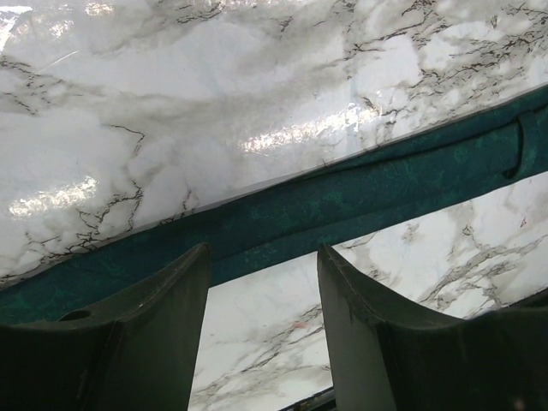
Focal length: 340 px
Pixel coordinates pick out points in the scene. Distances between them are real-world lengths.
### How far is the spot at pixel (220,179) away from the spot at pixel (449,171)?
approximately 14.9cm

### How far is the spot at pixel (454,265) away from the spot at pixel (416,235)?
approximately 6.5cm

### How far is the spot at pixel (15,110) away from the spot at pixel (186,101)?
approximately 6.7cm

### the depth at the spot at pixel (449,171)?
approximately 21.7cm

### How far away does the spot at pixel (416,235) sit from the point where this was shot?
approximately 25.1cm

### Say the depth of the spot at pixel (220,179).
approximately 17.6cm

